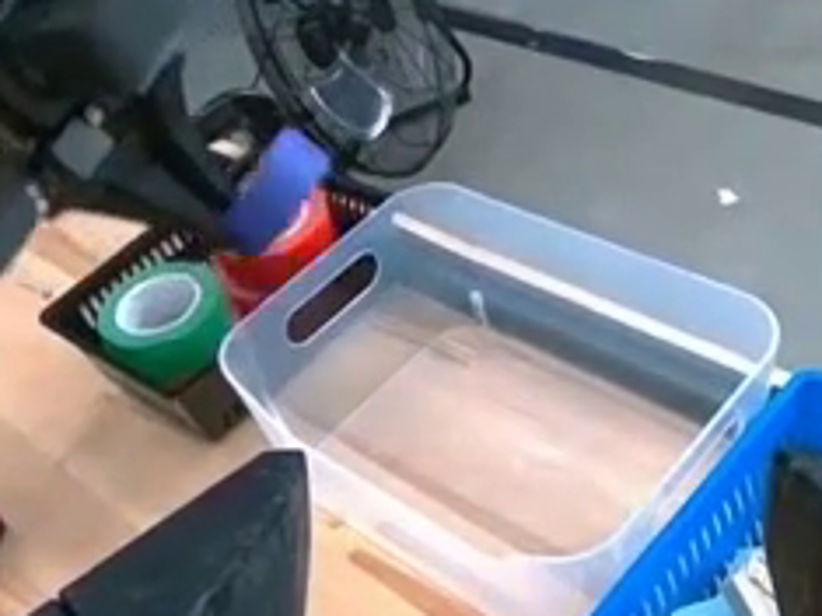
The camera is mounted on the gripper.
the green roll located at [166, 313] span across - 2.4 inches
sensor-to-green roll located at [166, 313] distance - 21.5 inches
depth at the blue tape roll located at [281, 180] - 20.6 inches
